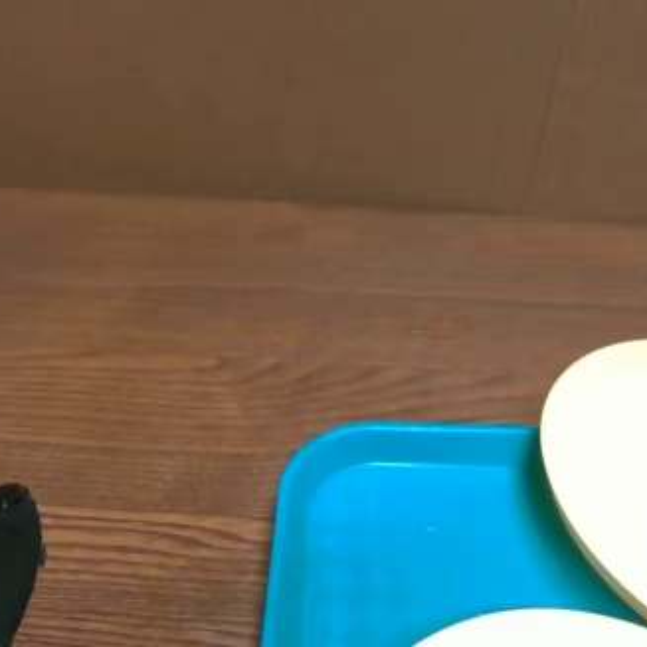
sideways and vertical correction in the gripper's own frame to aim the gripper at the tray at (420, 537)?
Go 0.032 m right and 0.157 m down.

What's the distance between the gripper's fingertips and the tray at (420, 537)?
The fingertips are 0.215 m from the tray.

